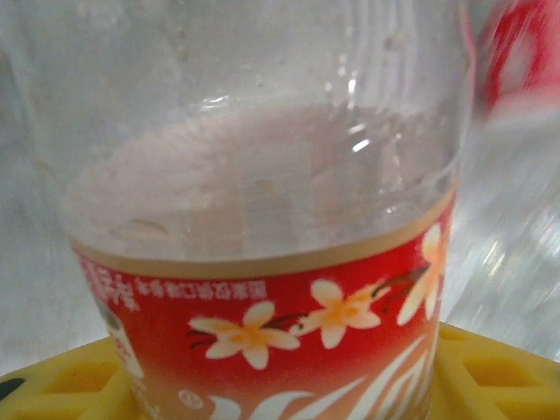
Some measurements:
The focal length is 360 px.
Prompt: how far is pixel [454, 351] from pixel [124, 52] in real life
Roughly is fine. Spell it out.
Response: Nineteen centimetres.

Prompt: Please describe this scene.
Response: A clear plastic bottle with a colourful printed label fills most of the view, seen very close up. Yellow gripper parts show at the bottom corners. Something red and pinkish is blurred in the upper right.

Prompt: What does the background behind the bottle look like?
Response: It is a blurry, shiny grey or silvery surface.

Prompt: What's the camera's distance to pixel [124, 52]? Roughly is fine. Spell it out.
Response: Eighteen centimetres.

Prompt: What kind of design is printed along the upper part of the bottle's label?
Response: White flowers with yellow-orange centres

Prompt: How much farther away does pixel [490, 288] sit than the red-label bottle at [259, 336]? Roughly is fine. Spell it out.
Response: Fifteen centimetres.

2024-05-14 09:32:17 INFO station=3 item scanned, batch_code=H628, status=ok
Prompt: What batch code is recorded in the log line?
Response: The batch code is H628.

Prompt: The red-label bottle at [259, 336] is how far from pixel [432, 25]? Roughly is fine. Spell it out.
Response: Twenty centimetres.

